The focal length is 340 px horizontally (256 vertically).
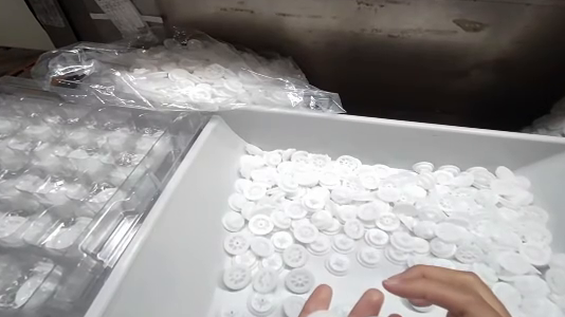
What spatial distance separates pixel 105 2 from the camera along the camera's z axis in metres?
0.456

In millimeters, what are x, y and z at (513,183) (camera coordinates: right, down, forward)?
(293, 39, 441)

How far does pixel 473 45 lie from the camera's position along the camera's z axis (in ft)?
1.520

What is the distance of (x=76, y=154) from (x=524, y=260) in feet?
1.606

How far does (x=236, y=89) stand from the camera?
417 mm

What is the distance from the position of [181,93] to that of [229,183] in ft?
0.513

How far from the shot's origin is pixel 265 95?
1.394 ft

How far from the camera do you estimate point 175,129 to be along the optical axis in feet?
1.224

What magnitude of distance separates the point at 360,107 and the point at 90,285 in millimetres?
516

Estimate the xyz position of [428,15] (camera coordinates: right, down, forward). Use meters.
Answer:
(0.202, -0.262, 0.424)

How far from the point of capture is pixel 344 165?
1.518 feet

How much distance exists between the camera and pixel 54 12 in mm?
483

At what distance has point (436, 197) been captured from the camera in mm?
439

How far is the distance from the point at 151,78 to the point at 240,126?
0.456ft

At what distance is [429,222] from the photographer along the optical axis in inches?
16.05

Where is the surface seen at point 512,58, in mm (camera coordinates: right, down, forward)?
(354, -203, 486)

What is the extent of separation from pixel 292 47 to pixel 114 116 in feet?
0.994

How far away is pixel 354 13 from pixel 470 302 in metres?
0.439
